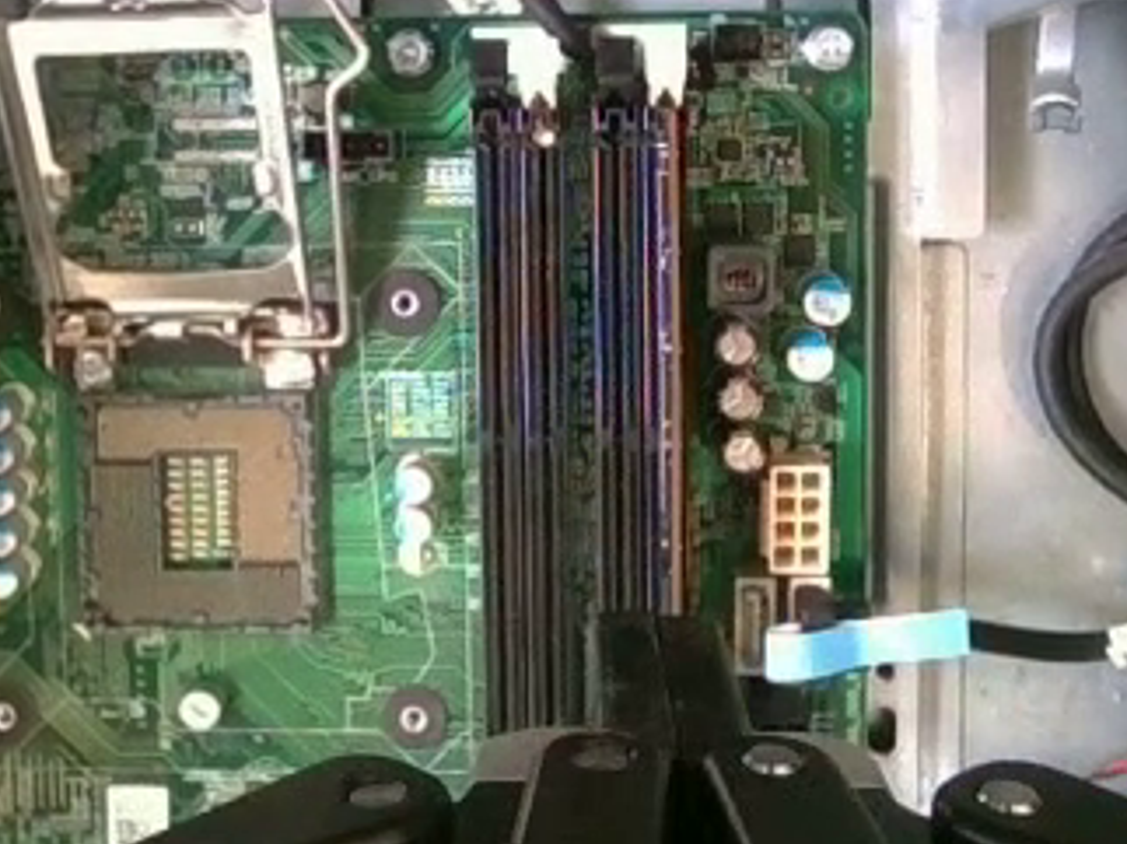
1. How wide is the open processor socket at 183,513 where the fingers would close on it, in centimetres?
4.0
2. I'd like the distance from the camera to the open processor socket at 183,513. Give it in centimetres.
24.7
